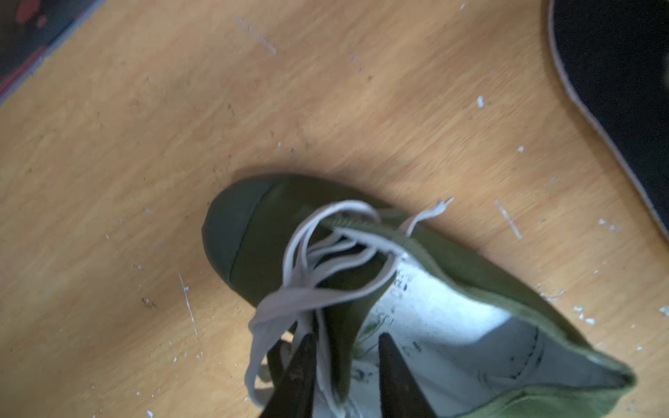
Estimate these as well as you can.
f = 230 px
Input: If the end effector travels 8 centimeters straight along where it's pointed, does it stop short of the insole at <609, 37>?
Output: yep
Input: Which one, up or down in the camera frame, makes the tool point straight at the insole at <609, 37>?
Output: up
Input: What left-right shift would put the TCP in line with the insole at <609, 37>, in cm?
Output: 18.6 right
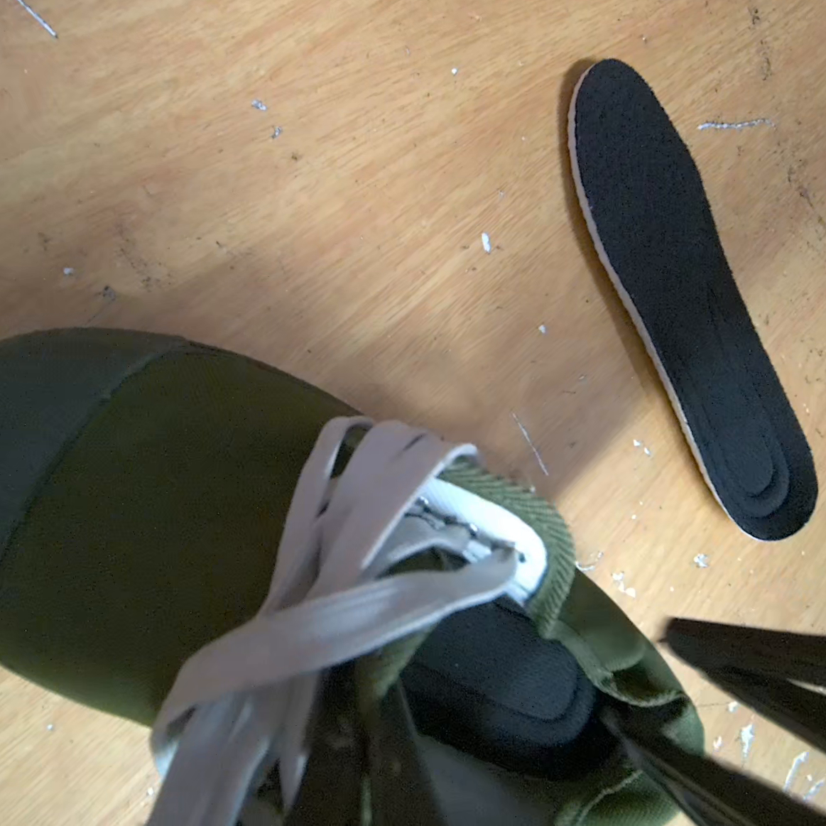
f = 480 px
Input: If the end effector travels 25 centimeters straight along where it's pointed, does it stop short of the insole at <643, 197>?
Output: nope
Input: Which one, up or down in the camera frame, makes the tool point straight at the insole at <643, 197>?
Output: up
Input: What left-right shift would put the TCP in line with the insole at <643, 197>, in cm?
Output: 14.6 right
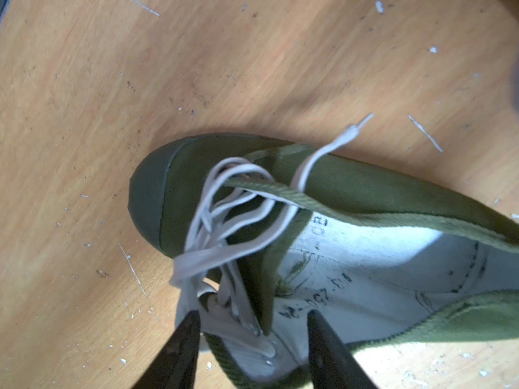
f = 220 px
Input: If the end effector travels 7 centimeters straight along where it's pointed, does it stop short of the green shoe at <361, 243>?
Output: nope
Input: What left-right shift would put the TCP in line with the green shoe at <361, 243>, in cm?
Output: 7.6 right
